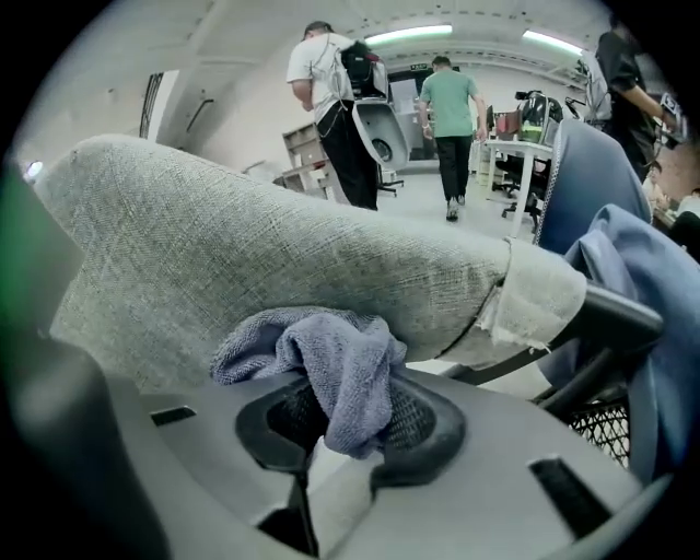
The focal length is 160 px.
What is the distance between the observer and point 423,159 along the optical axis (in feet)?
11.723

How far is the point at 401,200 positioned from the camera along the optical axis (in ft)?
7.190

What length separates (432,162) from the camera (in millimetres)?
3503

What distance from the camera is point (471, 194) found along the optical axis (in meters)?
2.011

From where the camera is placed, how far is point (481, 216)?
1.455m

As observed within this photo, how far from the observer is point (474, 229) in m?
1.297

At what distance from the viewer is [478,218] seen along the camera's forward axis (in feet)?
4.699

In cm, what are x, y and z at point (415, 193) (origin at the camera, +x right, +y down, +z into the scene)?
(96.6, -145.1, 237.4)

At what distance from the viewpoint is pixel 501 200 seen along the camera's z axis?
5.572ft

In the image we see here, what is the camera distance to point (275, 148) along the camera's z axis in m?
2.298
